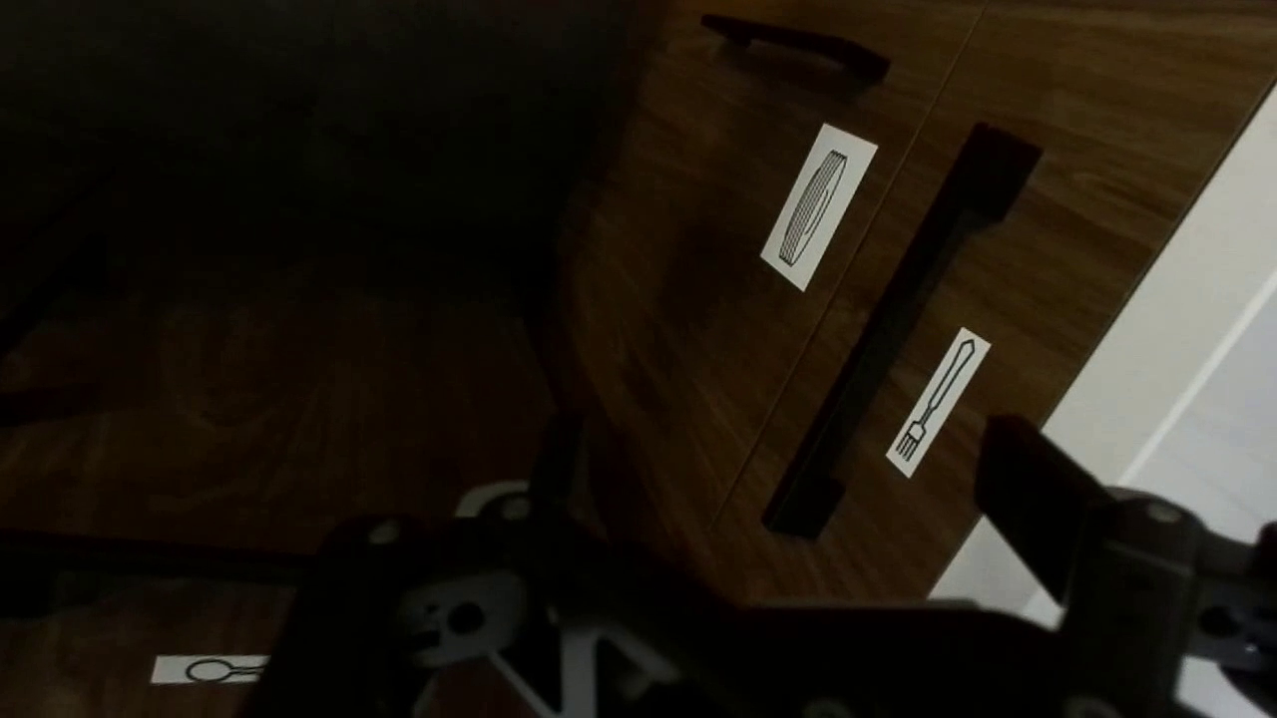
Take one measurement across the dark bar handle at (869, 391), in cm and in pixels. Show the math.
Actual span ≈ 22.2 cm
Opposite edges: (791, 533), (1010, 135)
Apparent span = √((1010 - 791)² + (533 - 135)²) = 454 px
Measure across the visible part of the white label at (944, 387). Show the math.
Actual span ≈ 7.2 cm
Opposite edges: (897, 466), (976, 336)
Apparent span = √((976 - 897)² + (466 - 336)²) = 152 px
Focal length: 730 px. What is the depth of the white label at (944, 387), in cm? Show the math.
Distance = focal length × actual span / apparent span = 730 × 7.2 / 152 = 34.6 cm
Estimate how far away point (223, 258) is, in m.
0.655
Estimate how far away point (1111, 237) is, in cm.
28.3
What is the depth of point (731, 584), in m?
0.449
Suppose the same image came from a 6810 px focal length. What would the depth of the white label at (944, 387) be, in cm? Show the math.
Distance = focal length × actual span / apparent span = 6810 × 7.2 / 152 = 322.6 cm
